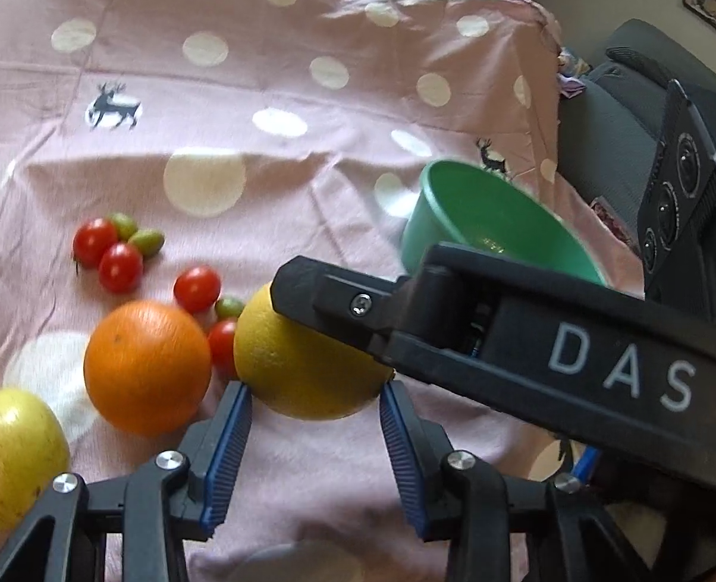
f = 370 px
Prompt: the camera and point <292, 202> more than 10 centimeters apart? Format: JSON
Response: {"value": true}

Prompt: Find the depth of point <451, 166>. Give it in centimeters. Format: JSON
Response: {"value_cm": 31.3}

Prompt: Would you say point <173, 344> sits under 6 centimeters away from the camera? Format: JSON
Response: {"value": false}

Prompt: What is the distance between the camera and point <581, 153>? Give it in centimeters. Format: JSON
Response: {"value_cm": 67.3}

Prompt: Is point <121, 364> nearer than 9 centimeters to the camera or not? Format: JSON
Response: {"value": false}

